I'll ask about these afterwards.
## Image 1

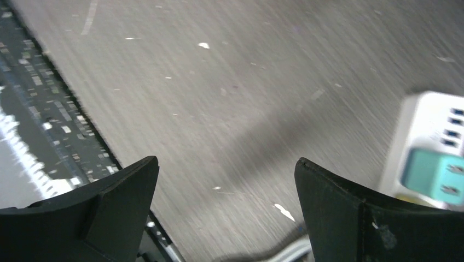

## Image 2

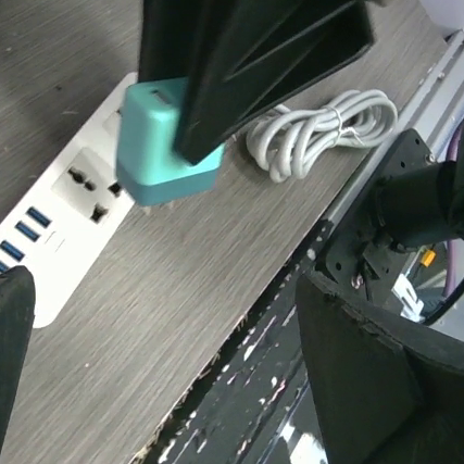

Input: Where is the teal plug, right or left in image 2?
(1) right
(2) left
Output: (2) left
